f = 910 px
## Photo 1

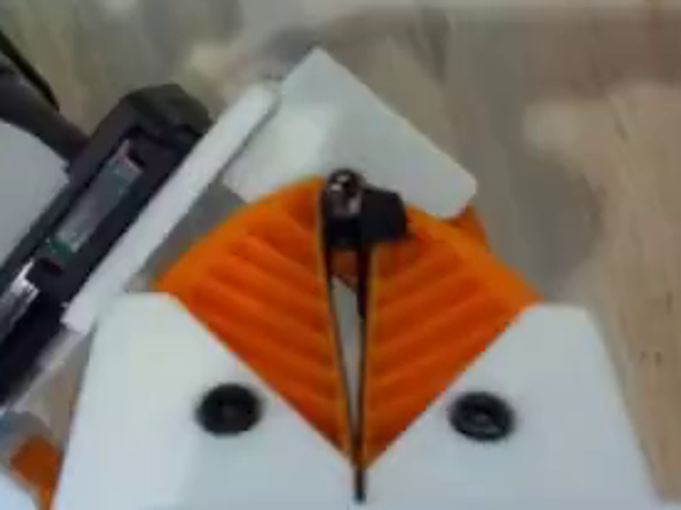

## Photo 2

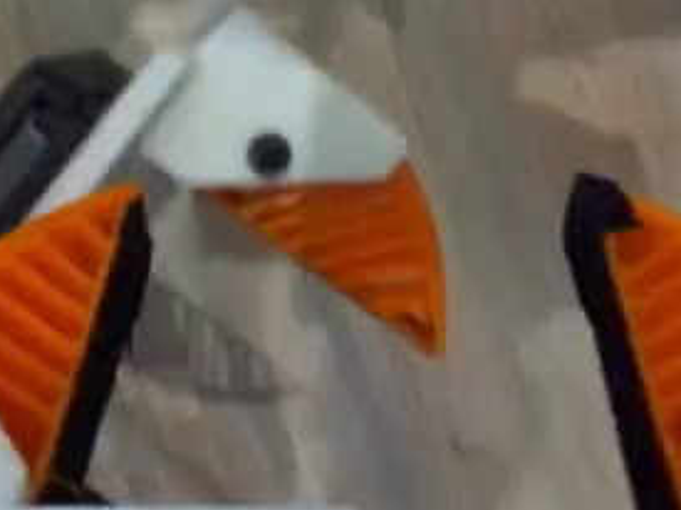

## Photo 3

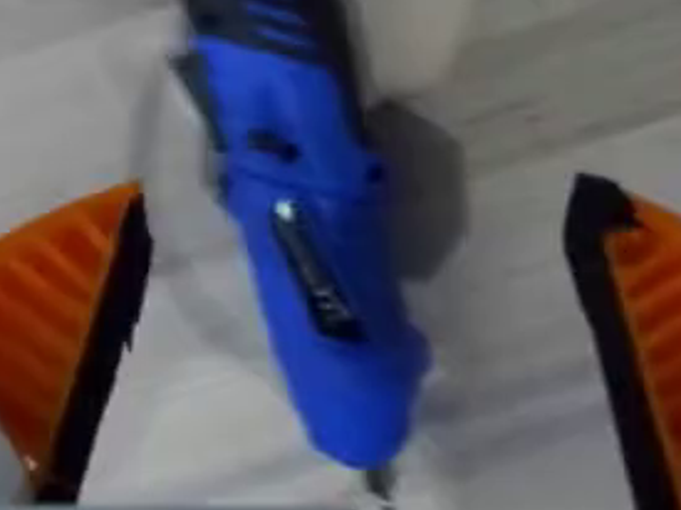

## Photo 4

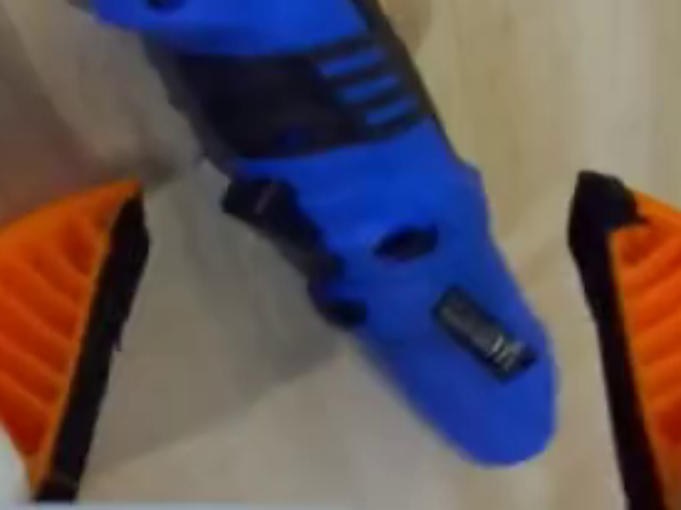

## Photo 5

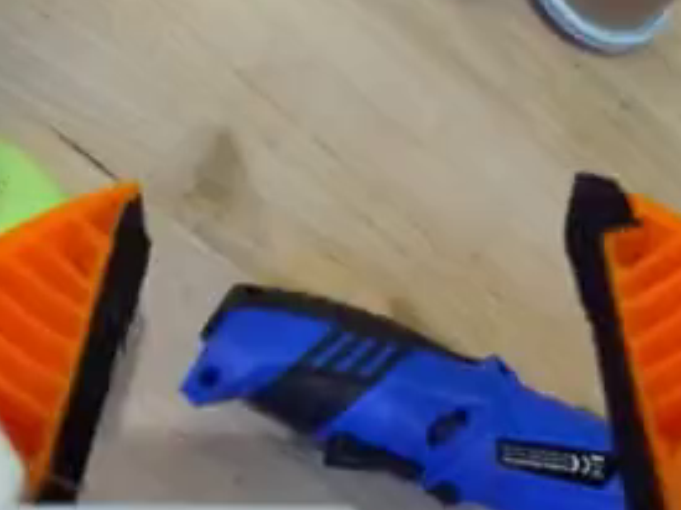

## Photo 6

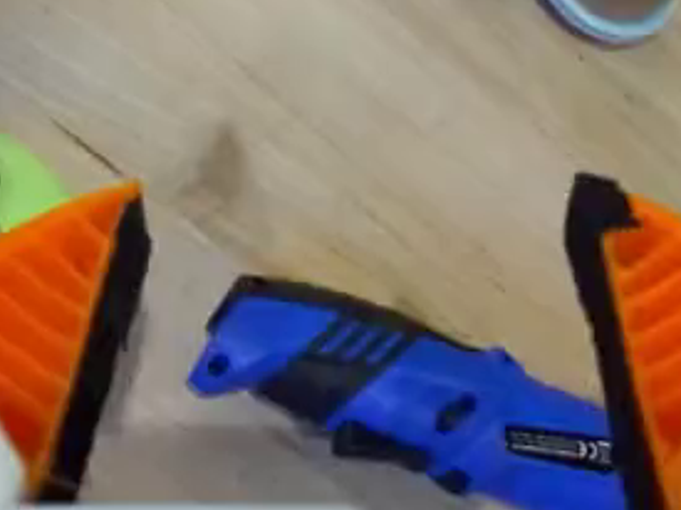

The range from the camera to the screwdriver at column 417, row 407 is 12in.
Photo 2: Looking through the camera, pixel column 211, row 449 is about 17in away.
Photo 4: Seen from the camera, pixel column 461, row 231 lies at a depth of 8in.
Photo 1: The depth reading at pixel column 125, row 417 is 6in.
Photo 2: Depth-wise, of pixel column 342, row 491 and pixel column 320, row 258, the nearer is pixel column 320, row 258.
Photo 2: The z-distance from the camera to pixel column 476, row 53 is 15in.
